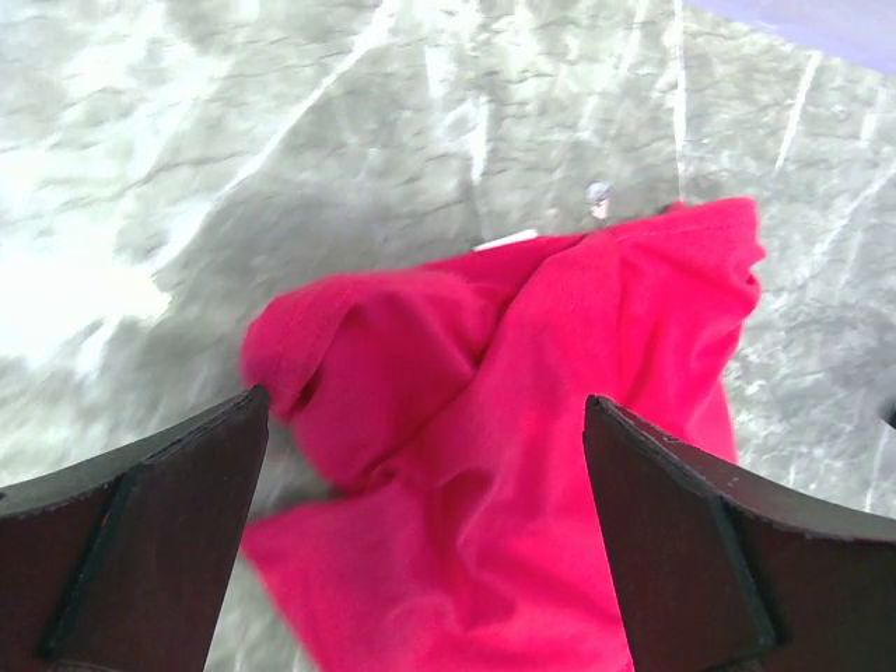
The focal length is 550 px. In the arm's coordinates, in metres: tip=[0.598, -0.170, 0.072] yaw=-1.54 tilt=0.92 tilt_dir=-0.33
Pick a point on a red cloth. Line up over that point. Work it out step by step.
Red cloth: pixel (430, 385)
Where the gripper would land: (384, 388)
Offset right in the picture ≈ 0.015 m
Offset up in the picture ≈ 0.001 m
Picture right, in the arm's axes = (cos(yaw), sin(yaw)) = (cos(-1.54), sin(-1.54)) = (0.031, -1.000)
Picture up, in the arm's axes = (-sin(yaw), cos(yaw)) = (1.000, 0.031)
Move = offset right × picture right + offset up × picture up = 0.015 × (0.031, -1.000) + 0.001 × (1.000, 0.031) = (0.001, -0.015) m
Goal = tip + move = (0.598, -0.170) + (0.001, -0.015) = (0.599, -0.185) m
Length of the move = √(0.001² + (-0.015)²) = 0.015 m
Lined up to begin with (within 0.02 m)? 0.015 < 0.02, so yes
